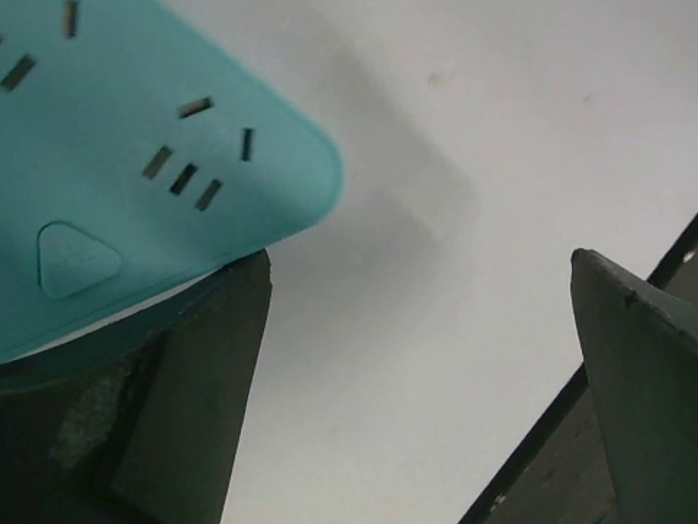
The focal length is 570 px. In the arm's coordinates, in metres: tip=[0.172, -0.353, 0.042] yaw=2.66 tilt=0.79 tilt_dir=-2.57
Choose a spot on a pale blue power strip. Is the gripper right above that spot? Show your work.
Pale blue power strip: pixel (128, 163)
Where the gripper would land: (368, 230)
Offset right in the image ≈ -0.065 m
Offset up in the image ≈ 0.033 m
Image right, in the arm's axes = (cos(yaw), sin(yaw)) = (cos(2.66), sin(2.66)) = (-0.886, 0.463)
Image up, in the arm's axes = (-sin(yaw), cos(yaw)) = (-0.463, -0.886)
Move = offset right × image right + offset up × image up = -0.065 × (-0.886, 0.463) + 0.033 × (-0.463, -0.886) = (0.042, -0.059) m
Goal = tip + move = (0.172, -0.353) + (0.042, -0.059) = (0.214, -0.412) m
Length of the move = √(0.042² + (-0.059)²) = 0.072 m
Lined up (within 0.02 m)? 0.072 ≥ 0.02, so no
